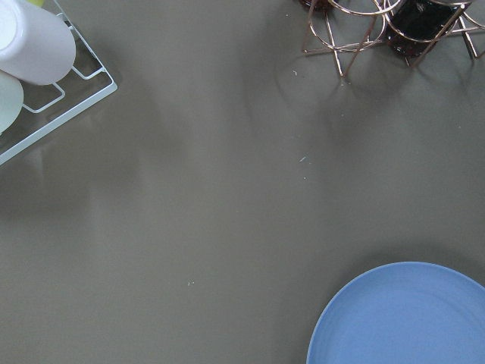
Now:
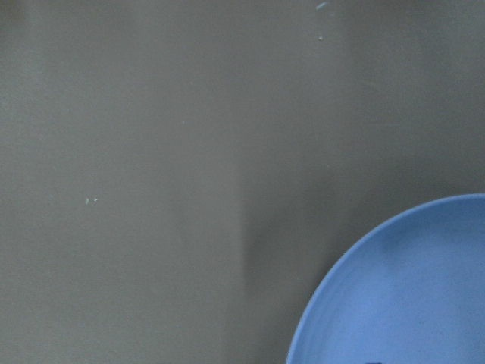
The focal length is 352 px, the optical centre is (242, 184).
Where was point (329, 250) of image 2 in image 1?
[323, 298]
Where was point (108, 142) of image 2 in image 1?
[195, 249]
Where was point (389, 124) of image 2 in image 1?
[349, 222]
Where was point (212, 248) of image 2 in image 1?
[258, 303]
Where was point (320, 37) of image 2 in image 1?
[304, 177]
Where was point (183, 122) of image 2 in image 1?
[234, 233]
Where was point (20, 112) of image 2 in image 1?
[146, 238]
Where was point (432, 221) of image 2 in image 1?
[377, 277]
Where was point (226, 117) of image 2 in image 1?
[258, 228]
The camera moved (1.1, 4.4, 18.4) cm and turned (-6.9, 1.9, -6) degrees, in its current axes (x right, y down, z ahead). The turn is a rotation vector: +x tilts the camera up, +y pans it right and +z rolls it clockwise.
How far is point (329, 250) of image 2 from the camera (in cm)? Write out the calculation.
Match in image 1: (323, 298)
Lens distortion: small
Without the rotation = (323, 298) rotated by (6.9, -1.9, 6) degrees = (299, 259)
Disparity in x = 299 − 329 = -30 px
Pixels from centre = 299 − 242 = 57 px
Depth = (focal length × move right − pixels from centre × move ahead) / disparity = (352 × 1.1 − 57 × 18.4) / (-30) = (387.2 − 1048.8) / (-30) = -661.6 / (-30) = 22.1 cm
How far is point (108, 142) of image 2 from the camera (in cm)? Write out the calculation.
Match in image 1: (195, 249)
Lens distortion: small
Without the rotation = (195, 249) rotated by (6.9, -1.9, 6) degrees = (180, 200)
Disparity in x = 180 − 108 = 72 px
Pixels from centre = 180 − 242 = -62 px
Depth = (focal length × move right − pixels from centre × move ahead) / disparity = (352 × 1.1 − (-62) × 18.4) / 72 = (387.2 − (-1140.8)) / 72 = 1528 / 72 = 21.2 cm
